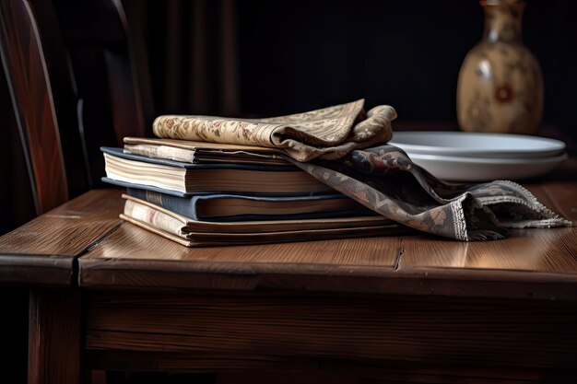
Query: What's the camera depth reading for point column 134, row 170?
A: 131 cm B: 235 cm
Result: A
Query: which one is more distant the white plate @ column 477, row 144 or the stack of books @ column 231, row 195
A: the white plate B: the stack of books
Result: A
Query: Say the depth of the book @ column 250, row 227.
A: 77 cm B: 293 cm C: 188 cm D: 120 cm
Result: D
